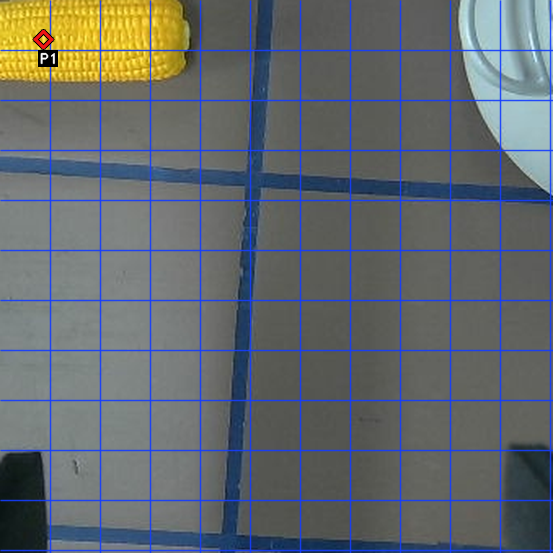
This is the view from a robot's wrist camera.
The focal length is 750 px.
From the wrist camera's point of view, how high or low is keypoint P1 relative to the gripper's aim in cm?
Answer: up 11.7 cm
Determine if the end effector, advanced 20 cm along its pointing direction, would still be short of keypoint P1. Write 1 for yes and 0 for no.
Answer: 1
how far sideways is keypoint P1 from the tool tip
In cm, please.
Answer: left 10.8 cm
